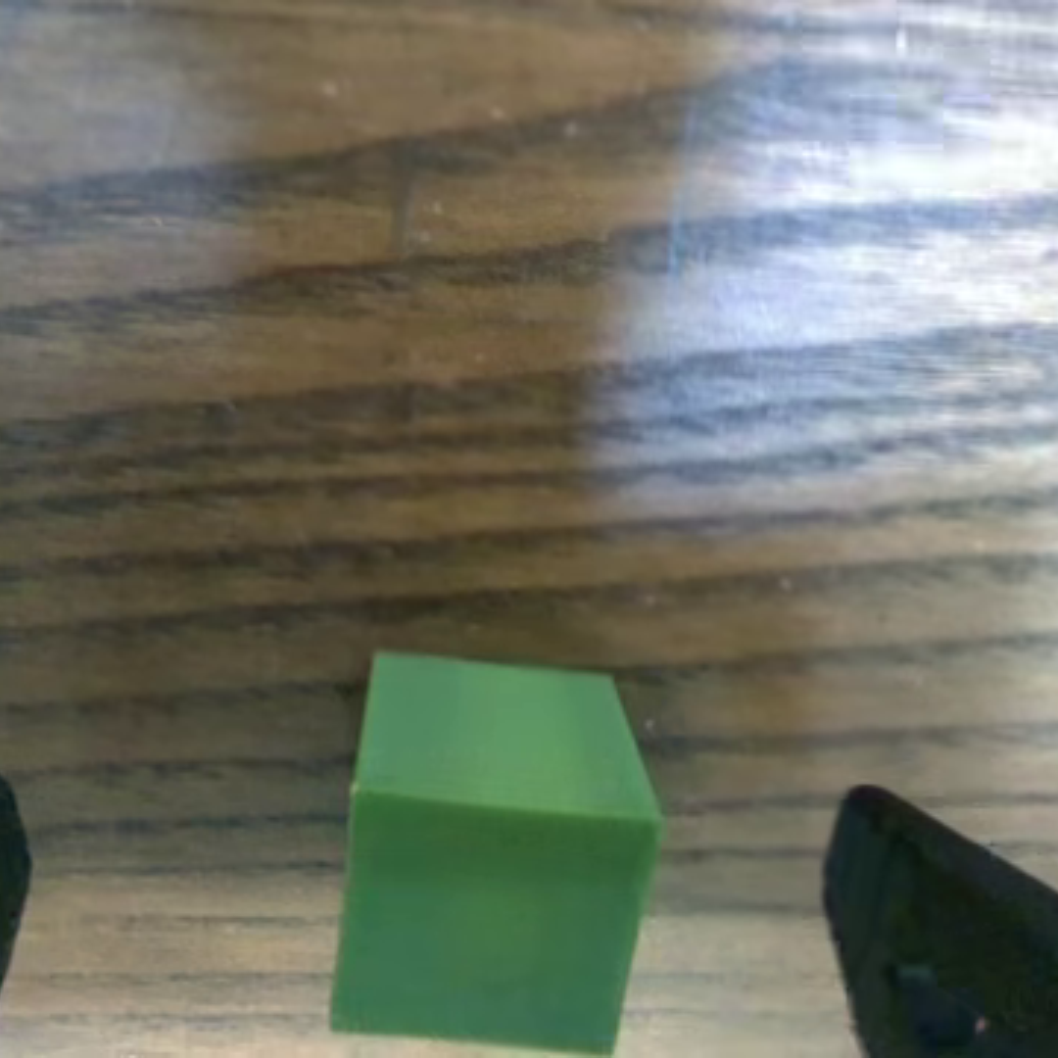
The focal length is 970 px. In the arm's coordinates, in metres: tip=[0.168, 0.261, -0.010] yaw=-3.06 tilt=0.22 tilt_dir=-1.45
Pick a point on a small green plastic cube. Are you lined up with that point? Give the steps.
Small green plastic cube: at (492, 839)
Where the gripper would land: (424, 834)
Error right in the picture ≈ 0.005 m
Error up in the picture ≈ 0.011 m
Picture right, in the arm's axes = (cos(yaw), sin(yaw)) = (cos(-3.06), sin(-3.06)) = (-0.997, -0.082)
Picture up, in the arm's axes = (-sin(yaw), cos(yaw)) = (0.082, -0.997)
Move = error right · picture right + error up · picture up = 0.005 · (-0.997, -0.082) + 0.011 · (0.082, -0.997) = (-0.004, -0.011) m
Target = tip + move = (0.168, 0.261) + (-0.004, -0.011) = (0.164, 0.250) m
Distance to move = √((-0.004)² + (-0.011)²) = 0.012 m
Lined up (within 0.02 m)? 0.012 < 0.02, so yes
